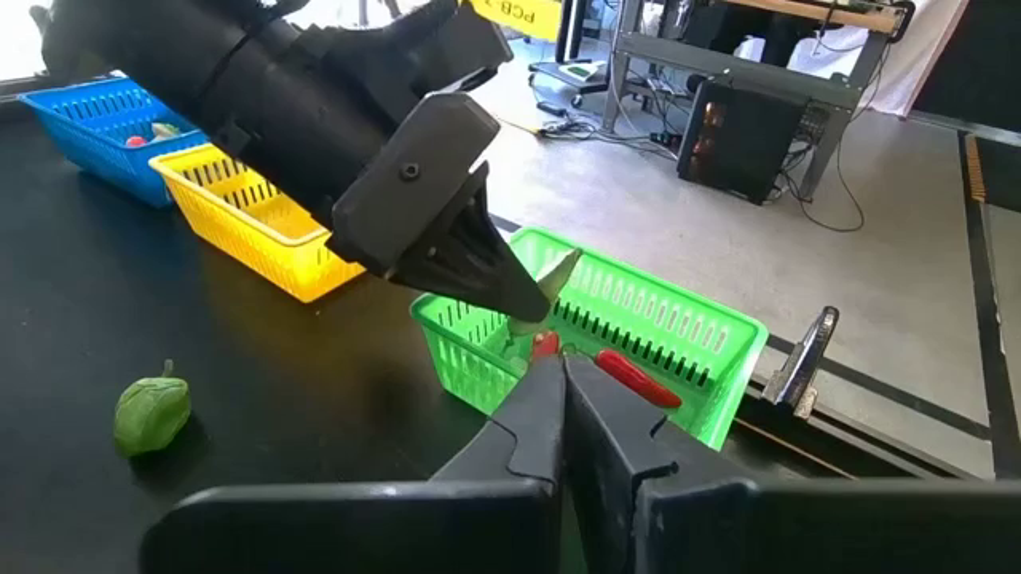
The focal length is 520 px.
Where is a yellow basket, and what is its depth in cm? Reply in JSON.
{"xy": [246, 217], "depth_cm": 30.6}
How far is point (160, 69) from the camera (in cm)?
17.2
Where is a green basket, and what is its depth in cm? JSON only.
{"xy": [689, 340], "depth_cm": 29.1}
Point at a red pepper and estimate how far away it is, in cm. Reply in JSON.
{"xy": [618, 361], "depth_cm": 29.5}
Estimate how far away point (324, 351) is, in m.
0.302
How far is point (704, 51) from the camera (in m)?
2.635
